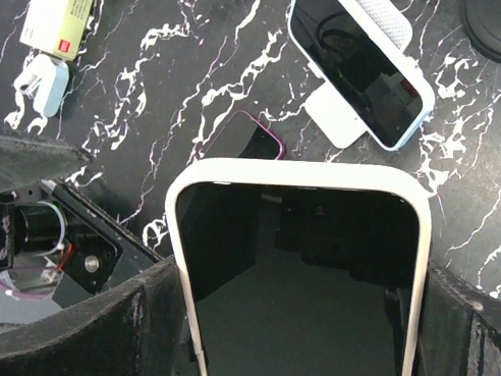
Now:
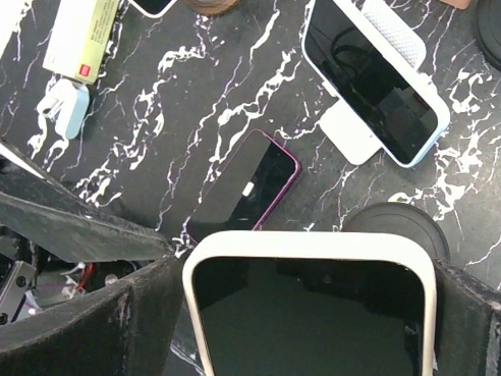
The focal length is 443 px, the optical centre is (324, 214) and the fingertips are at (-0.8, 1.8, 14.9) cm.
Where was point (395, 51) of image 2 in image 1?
[382, 32]
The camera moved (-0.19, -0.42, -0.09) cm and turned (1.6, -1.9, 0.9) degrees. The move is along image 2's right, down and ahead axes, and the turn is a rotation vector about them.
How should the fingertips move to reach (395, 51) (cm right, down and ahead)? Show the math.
Match in image 1: (382, 32)
Lens distortion: small
With the camera's turn undone = (382, 32) rotated by (-1.6, 1.9, -0.9) degrees = (394, 44)
Shift in y = 44 - 51 = -7 px, too small to triangulate
Estimated depth ≈ 32.5 cm
Right of the camera = (x - centre x) × depth / focal length = (395 - 324) × 32.5 / 443 = 5.2 cm
Down from the camera = (y - centre y) × depth / focal length = (51 - 214) × 32.5 / 443 = -12.0 cm
Offset = (right, down, depth) - fingertips = (5.2, -12.0, 32.5) - (-0.8, 1.8, 14.9) = (6.0, -13.8, 17.6) cm
Is that point where the fingertips would close? no
